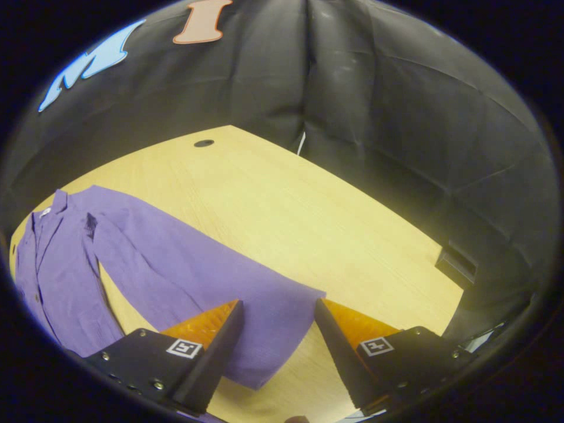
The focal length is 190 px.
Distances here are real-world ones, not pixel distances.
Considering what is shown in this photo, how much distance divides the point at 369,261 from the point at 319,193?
0.131 m

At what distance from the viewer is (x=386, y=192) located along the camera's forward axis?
1.599 feet

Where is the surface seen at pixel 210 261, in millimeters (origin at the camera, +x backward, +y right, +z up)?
(-172, -71, -56)

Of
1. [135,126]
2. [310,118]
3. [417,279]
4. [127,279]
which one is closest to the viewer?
[127,279]

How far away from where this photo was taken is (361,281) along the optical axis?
0.543 ft

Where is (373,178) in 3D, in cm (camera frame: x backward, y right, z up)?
(-50.3, 27.1, 11.1)

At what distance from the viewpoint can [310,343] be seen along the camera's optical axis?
0.384 ft

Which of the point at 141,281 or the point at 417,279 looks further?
the point at 417,279

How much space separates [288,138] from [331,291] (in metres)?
0.623

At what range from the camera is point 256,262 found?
0.177m

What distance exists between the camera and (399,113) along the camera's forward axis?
0.353 metres

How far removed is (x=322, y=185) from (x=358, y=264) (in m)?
0.150

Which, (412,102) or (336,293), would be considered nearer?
(336,293)

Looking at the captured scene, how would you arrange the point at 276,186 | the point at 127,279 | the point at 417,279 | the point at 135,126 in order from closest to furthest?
the point at 127,279 < the point at 417,279 < the point at 276,186 < the point at 135,126

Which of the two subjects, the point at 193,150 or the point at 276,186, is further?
the point at 193,150

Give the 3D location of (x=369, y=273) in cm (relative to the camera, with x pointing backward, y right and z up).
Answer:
(-17.3, 9.2, -7.3)

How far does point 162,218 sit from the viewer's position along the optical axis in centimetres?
20.8

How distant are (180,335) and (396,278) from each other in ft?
0.670

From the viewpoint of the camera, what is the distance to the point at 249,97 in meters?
0.499

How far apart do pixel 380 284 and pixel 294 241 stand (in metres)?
0.107

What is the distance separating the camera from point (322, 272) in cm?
17.4

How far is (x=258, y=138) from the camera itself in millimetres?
428

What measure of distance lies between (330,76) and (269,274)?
61.2 cm
